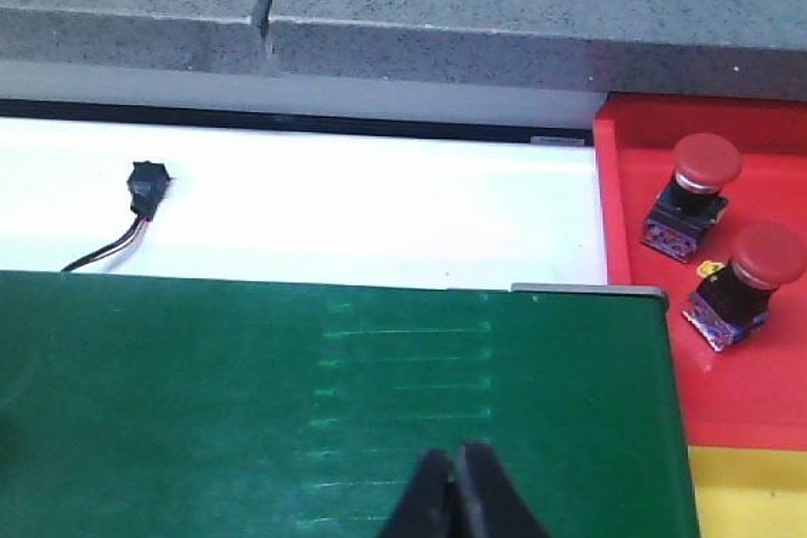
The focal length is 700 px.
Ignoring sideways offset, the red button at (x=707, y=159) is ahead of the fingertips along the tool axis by 0.293 m.
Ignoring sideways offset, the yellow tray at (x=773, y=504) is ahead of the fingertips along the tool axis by 0.208 m.
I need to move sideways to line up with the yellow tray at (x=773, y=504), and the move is 0.162 m to the right.
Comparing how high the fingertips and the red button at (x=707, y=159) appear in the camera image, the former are lower.
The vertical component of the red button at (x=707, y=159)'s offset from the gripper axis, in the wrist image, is 0.013 m up.
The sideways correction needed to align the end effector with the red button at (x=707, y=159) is 0.136 m to the right.
